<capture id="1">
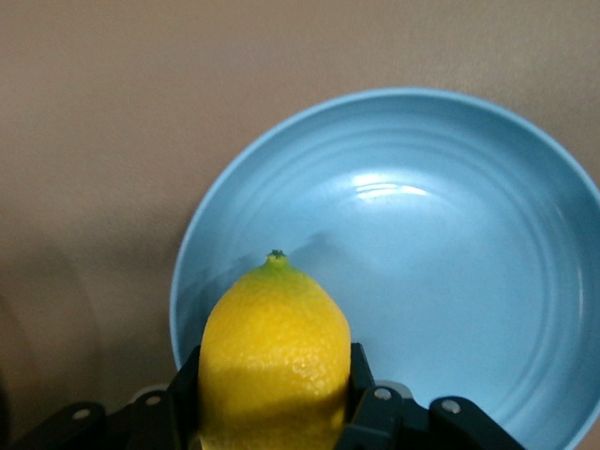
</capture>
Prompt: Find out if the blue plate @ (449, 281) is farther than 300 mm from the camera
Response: No

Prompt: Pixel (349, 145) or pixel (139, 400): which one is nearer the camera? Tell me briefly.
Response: Looks like pixel (139, 400).

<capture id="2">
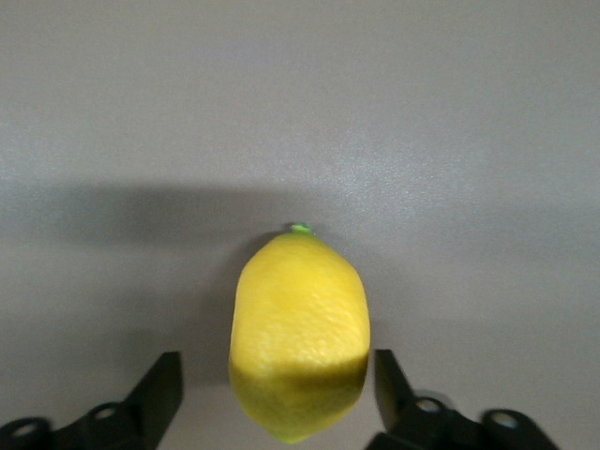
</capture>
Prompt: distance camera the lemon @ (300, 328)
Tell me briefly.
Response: 128 mm, roughly.

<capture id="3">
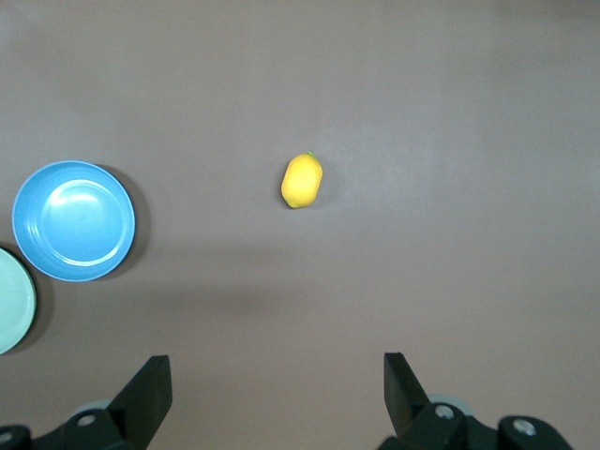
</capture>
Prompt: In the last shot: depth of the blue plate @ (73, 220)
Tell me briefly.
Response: Depth: 596 mm.

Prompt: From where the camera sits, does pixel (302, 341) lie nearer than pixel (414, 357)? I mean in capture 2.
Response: Yes

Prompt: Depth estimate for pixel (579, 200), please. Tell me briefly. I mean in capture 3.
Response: 604 mm, roughly.

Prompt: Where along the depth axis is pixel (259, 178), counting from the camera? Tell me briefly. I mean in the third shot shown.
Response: Depth: 601 mm.

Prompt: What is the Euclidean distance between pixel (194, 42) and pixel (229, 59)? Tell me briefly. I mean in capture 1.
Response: Estimated: 18 mm.

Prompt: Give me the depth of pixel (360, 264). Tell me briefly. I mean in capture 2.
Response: Somewhere near 186 mm.

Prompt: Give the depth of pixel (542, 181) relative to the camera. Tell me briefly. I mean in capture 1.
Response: Somewhere near 152 mm.

